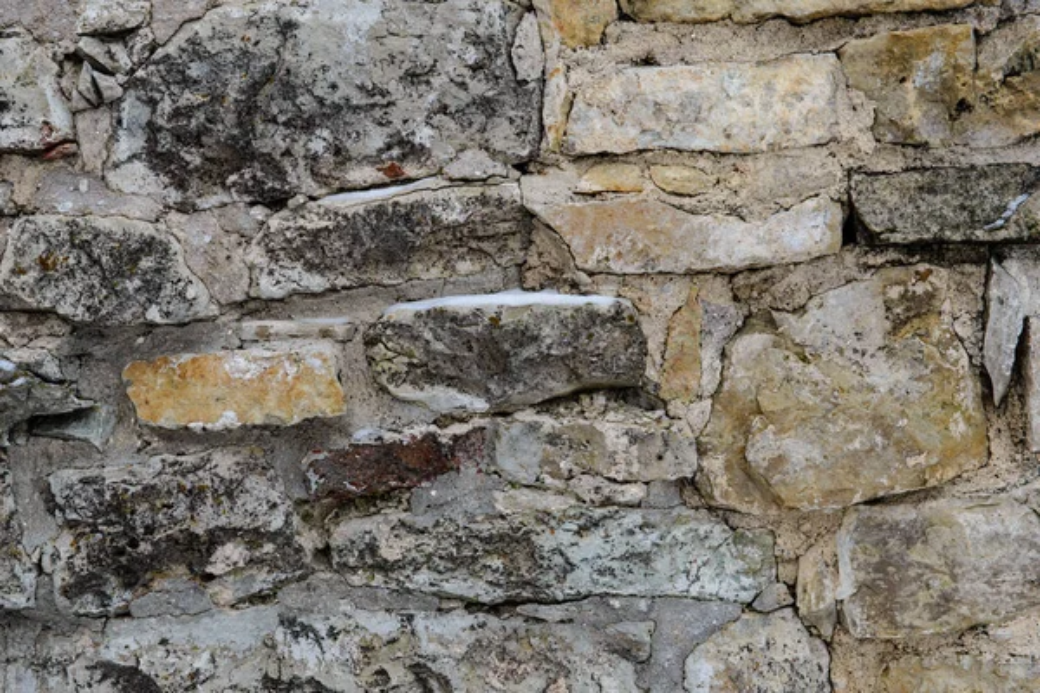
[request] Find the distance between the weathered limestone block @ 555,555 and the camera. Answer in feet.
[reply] ~4.9 feet
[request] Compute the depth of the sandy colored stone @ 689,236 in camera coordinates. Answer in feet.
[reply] ~4.7 feet
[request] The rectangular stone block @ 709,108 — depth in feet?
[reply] ~4.7 feet
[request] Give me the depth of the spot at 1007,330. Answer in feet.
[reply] ~4.8 feet
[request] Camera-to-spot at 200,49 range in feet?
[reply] ~4.7 feet
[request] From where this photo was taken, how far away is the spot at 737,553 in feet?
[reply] ~4.9 feet
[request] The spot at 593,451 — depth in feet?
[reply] ~4.8 feet
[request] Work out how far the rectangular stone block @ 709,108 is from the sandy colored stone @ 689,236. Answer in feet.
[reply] ~0.4 feet
